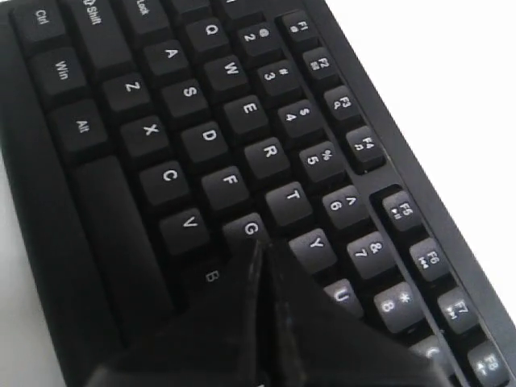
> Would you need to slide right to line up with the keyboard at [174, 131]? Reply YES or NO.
NO
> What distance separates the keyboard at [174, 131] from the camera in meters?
0.148 m
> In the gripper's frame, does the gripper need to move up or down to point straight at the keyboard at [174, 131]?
up
